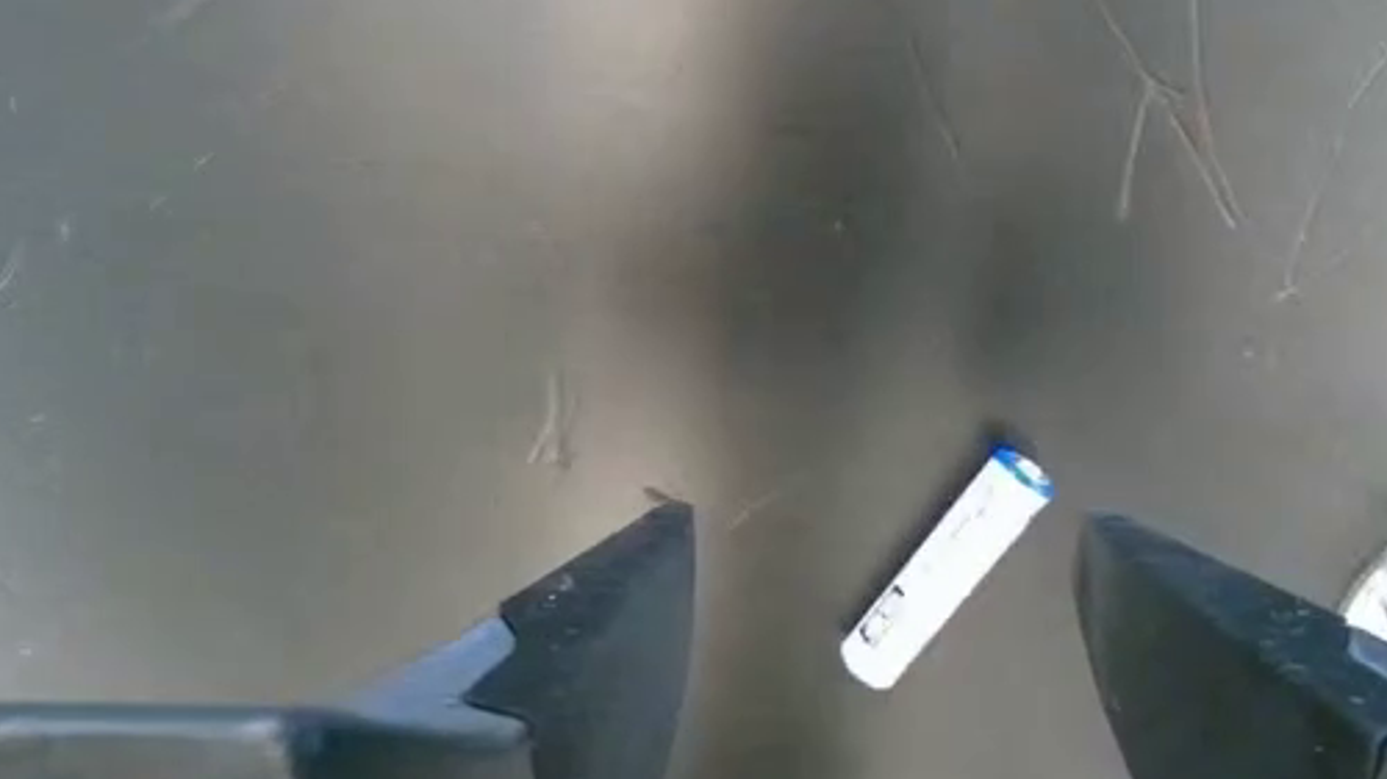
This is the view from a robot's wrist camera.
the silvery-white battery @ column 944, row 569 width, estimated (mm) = 11
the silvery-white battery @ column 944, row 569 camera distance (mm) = 144
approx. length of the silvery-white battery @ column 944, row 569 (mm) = 47
